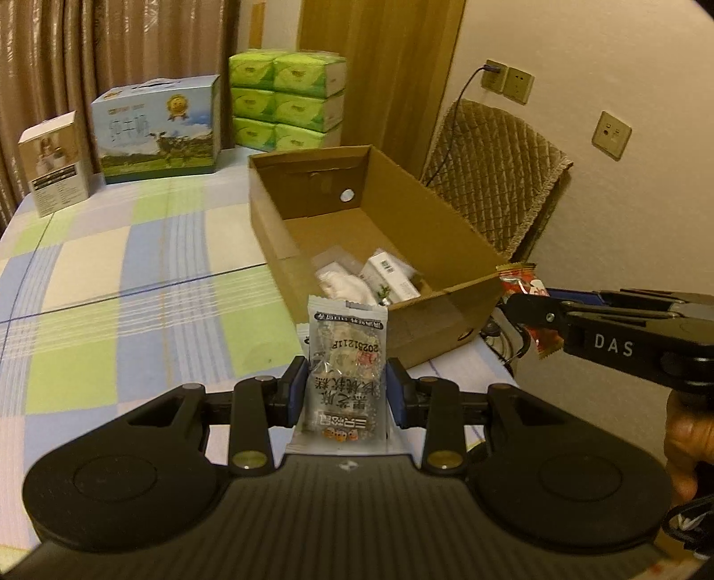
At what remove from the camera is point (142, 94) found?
0.498 metres

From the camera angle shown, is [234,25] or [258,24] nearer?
[258,24]

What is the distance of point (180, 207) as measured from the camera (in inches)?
22.56

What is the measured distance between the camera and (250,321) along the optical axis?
0.415m

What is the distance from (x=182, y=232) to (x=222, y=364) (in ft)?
0.922

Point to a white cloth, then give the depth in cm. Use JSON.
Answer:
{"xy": [342, 286], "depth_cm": 35.3}

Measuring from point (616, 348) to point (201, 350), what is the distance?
0.398 m

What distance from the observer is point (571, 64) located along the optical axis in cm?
54.3

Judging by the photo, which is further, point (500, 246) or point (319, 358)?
point (500, 246)

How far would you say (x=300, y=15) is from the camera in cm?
60.9

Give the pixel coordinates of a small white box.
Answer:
[56,167]

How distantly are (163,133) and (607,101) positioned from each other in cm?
99.5

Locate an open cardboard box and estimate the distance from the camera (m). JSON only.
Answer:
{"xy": [451, 232], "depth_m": 0.427}

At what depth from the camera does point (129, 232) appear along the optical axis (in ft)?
1.649

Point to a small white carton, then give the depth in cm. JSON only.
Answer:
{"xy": [391, 275], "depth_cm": 41.1}

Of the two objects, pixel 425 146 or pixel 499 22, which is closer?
pixel 499 22

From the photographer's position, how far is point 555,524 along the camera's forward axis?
36 mm

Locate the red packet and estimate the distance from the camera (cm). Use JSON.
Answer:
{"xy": [520, 279], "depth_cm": 20.8}

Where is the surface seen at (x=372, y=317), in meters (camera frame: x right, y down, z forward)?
(0.012, 0.017, 0.167)

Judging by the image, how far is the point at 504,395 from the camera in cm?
8.7

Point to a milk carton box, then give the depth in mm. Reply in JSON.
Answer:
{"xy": [159, 130], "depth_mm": 565}

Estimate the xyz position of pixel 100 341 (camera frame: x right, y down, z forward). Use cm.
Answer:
(-32.5, 7.6, 34.4)

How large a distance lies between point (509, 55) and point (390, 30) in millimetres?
340
